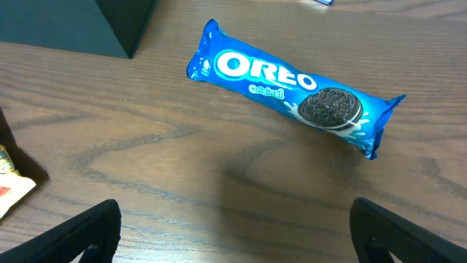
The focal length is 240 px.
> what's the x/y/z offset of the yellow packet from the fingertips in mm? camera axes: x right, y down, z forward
-170, 9, 92
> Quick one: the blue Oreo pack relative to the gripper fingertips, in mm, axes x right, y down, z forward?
83, -51, 90
